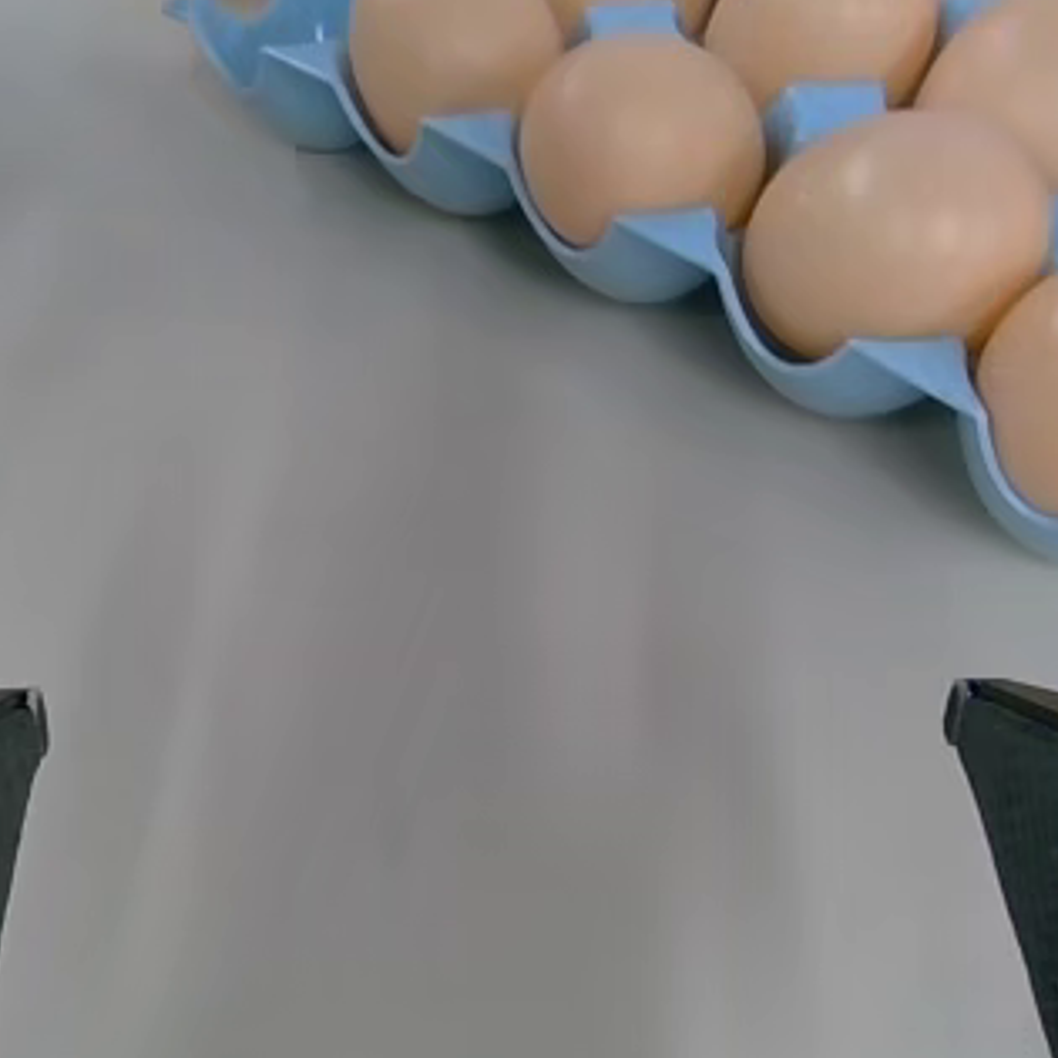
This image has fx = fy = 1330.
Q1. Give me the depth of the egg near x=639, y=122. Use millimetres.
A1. about 221 millimetres

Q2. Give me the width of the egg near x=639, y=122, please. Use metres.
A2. about 0.041 metres

